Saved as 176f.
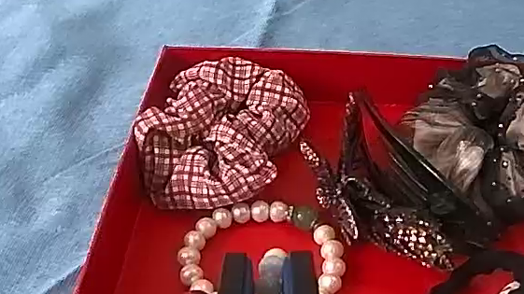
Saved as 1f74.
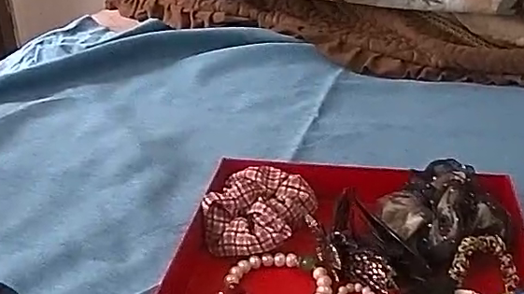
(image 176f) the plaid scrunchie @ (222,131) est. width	9.0 cm.
